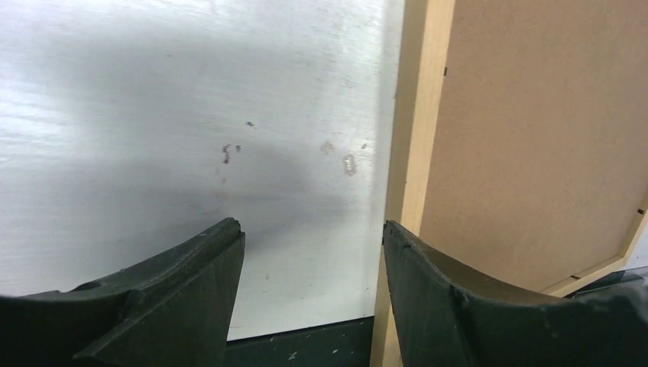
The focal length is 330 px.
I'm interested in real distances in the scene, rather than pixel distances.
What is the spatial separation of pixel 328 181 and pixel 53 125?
113 millimetres

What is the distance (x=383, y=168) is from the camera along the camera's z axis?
18.3 centimetres

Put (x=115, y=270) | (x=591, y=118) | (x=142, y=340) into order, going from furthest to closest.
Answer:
(x=591, y=118) > (x=115, y=270) > (x=142, y=340)

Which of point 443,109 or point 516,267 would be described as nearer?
point 443,109

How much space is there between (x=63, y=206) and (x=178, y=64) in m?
0.069

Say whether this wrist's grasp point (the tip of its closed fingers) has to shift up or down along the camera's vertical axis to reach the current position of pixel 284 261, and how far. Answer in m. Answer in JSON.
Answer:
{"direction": "down", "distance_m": 0.023}

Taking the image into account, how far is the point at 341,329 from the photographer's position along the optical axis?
0.224 metres

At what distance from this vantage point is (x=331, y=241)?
0.614 ft

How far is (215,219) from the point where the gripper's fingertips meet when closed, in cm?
4.4

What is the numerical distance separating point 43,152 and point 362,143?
13.1 cm

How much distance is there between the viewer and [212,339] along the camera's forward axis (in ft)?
0.358

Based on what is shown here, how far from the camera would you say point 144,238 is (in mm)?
140

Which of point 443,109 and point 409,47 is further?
point 443,109

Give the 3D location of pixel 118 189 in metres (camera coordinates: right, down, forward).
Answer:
(-0.080, 0.001, 0.128)

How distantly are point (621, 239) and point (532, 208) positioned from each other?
206mm

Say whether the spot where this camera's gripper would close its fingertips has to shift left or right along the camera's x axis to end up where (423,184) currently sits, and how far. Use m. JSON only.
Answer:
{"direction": "right", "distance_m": 0.061}

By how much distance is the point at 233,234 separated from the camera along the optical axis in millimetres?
131

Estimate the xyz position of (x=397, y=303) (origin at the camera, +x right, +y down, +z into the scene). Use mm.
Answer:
(27, 41, 118)

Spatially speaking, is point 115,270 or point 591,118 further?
point 591,118

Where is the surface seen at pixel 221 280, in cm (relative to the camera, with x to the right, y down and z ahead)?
(-3.5, 3.3, 11.6)

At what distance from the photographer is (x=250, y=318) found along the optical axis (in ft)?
0.604

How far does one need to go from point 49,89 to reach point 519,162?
25.3 centimetres

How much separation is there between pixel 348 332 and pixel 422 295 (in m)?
0.157

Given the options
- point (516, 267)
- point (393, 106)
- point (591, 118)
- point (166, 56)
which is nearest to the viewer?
point (166, 56)

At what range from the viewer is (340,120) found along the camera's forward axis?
0.159 m

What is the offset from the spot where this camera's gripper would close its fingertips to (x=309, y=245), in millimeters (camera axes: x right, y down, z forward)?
(-2, 14, 32)

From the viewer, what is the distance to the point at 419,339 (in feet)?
0.302
